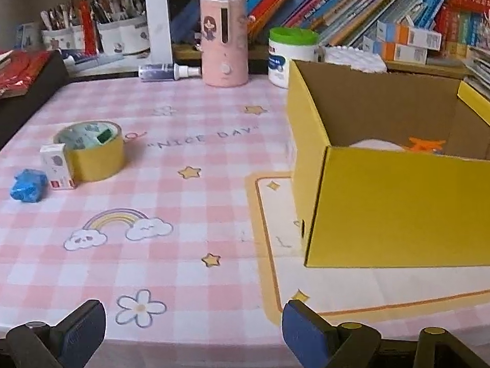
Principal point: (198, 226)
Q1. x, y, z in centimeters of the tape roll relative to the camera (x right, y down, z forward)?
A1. [-10.8, -6.8, 42.5]

